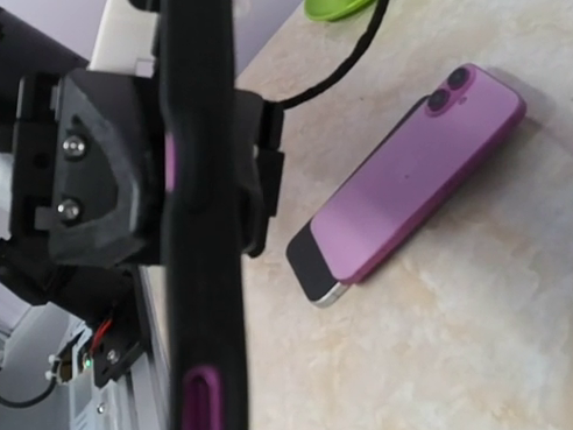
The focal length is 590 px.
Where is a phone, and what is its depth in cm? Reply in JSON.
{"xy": [455, 125], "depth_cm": 32.0}
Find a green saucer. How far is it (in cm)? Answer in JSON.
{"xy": [320, 6], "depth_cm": 58.1}
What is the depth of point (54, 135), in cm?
20.7
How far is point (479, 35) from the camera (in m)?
0.378
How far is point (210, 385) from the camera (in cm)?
8.0
